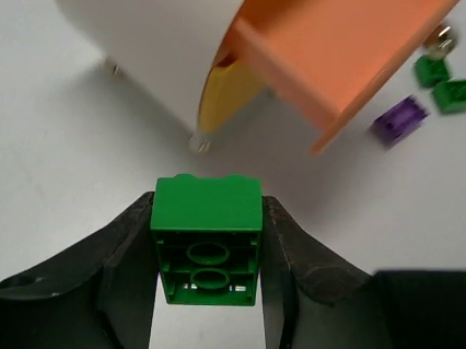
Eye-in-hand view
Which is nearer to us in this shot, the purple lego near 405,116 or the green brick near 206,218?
green brick
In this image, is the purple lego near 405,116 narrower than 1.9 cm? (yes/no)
no
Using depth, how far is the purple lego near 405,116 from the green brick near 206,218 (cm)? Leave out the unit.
41.2
